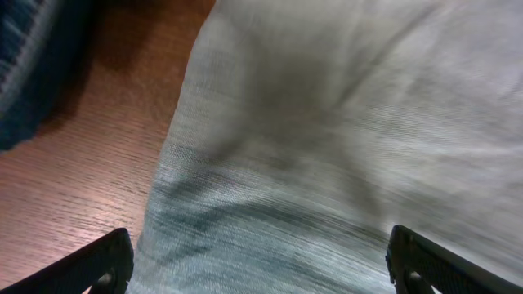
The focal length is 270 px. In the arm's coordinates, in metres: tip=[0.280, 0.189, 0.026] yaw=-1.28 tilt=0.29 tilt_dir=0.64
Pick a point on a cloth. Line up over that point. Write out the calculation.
Cloth: pixel (261, 273)
Where the gripper would land: (261, 232)
Gap right in the image ≈ 0.000 m
Gap up in the image ≈ -0.017 m
Image right, in the arm's axes = (cos(yaw), sin(yaw)) = (cos(-1.28), sin(-1.28)) = (0.287, -0.958)
Image up, in the arm's axes = (-sin(yaw), cos(yaw)) = (0.958, 0.287)
Move = gap right × image right + gap up × image up = 0.000 × (0.287, -0.958) + (-0.017) × (0.958, 0.287) = (-0.016, -0.005) m
Goal = tip + move = (0.280, 0.189) + (-0.016, -0.005) = (0.264, 0.184) m
Distance to move = √((-0.016)² + (-0.005)²) = 0.017 m
Lined up before moving (within 0.02 m)? 0.017 < 0.02, so yes
